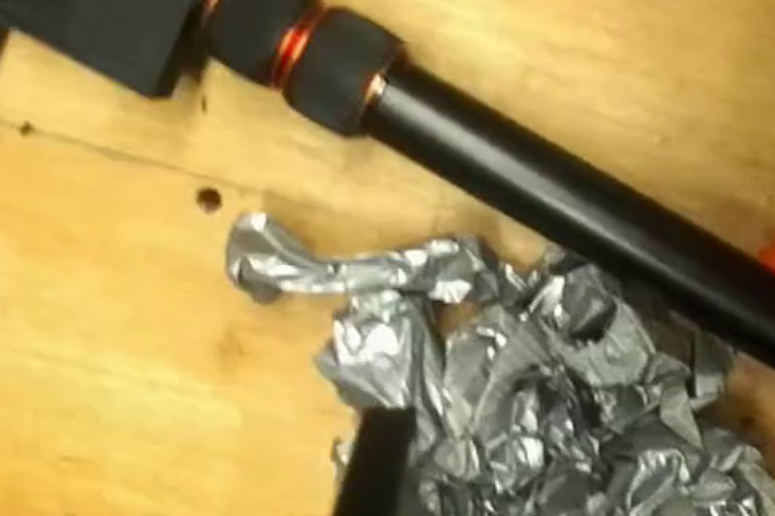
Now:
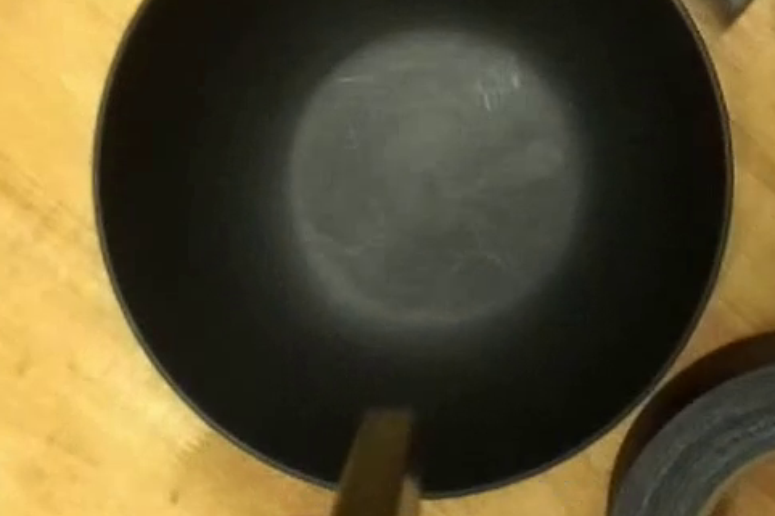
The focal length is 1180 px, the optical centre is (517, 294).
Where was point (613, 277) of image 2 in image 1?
out of view
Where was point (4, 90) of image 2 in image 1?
out of view
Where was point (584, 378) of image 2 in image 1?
out of view
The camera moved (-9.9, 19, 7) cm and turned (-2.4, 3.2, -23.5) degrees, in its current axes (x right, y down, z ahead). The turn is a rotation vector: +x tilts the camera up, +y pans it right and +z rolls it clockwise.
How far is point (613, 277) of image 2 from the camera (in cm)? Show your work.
In image 1: out of view, so can't triangulate
Estimated depth ≈ 35.9 cm
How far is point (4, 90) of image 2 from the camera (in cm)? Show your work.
In image 1: out of view, so can't triangulate
Estimated depth ≈ 38.9 cm
